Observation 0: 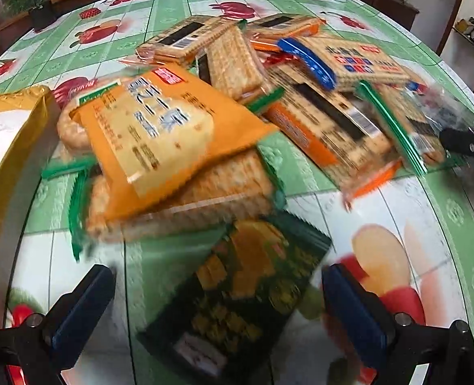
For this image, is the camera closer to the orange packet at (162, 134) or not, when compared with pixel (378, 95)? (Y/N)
Y
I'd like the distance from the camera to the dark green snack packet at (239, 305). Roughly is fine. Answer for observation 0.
95 mm
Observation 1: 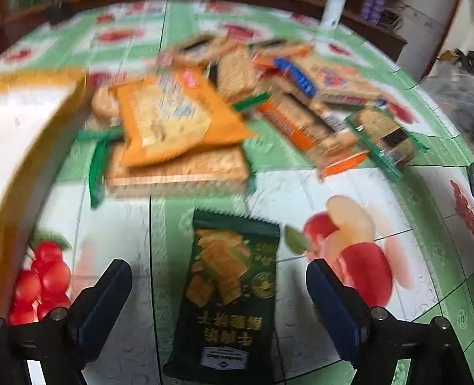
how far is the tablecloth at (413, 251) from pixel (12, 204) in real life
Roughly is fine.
273 mm
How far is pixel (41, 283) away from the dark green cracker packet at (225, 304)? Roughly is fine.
107 mm
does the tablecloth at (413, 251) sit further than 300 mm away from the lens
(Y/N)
N
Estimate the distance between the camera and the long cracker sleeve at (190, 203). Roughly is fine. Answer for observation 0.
102 mm
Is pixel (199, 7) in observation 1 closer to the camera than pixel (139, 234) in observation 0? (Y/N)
N
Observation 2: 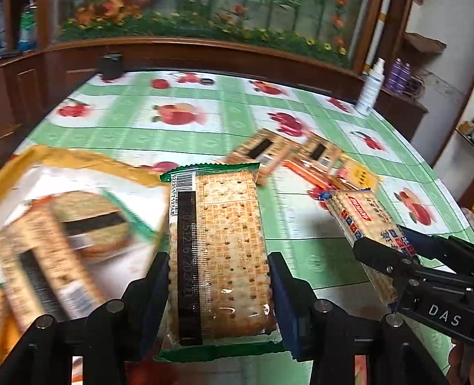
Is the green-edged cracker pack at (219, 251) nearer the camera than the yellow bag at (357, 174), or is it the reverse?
the green-edged cracker pack
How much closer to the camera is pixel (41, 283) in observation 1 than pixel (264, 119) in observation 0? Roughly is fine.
64 mm
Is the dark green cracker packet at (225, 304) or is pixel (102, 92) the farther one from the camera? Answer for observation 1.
pixel (102, 92)
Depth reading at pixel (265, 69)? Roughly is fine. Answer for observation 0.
167 mm
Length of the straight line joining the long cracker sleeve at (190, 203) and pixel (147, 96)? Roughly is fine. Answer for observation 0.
63 mm
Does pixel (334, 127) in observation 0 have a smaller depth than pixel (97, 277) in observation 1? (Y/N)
N
